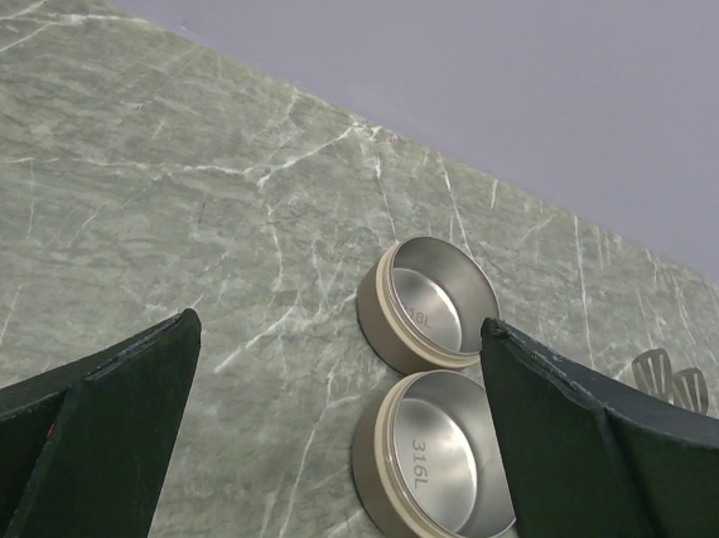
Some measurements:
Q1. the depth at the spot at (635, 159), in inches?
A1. 25.0 in

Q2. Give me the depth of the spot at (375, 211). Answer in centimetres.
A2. 49.2 cm

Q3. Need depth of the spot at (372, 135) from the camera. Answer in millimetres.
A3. 558 mm

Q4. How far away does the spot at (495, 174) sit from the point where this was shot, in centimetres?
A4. 64.7 cm

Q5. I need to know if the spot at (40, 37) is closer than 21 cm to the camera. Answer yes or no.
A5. no

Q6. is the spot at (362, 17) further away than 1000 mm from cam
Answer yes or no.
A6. no

